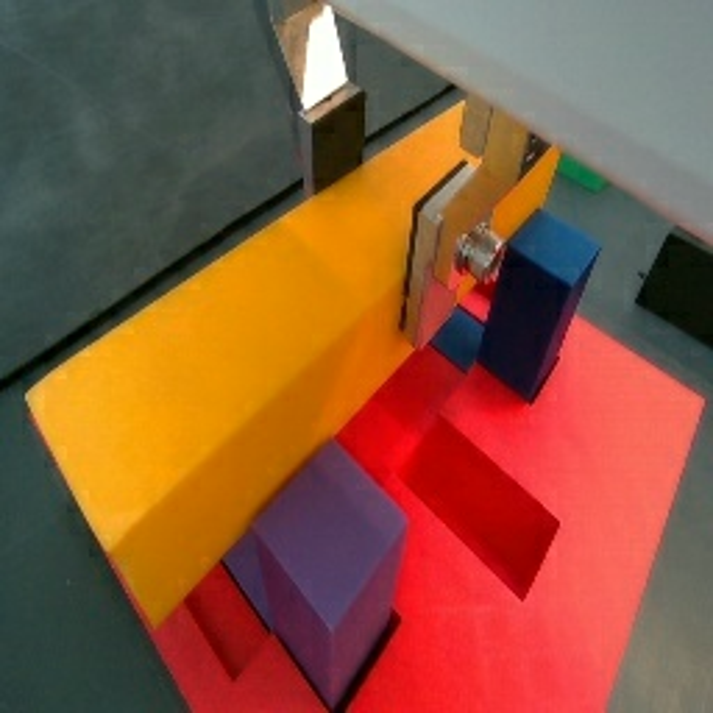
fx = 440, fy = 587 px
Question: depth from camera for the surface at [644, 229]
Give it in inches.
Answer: 15.4 in, roughly.

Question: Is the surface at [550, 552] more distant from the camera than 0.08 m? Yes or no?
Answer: Yes.

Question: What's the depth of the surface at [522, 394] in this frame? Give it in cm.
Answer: It's about 21.0 cm away.

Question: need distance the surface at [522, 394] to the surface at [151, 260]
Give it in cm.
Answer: Approximately 26.9 cm.

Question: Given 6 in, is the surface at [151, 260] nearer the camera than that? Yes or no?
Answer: No.

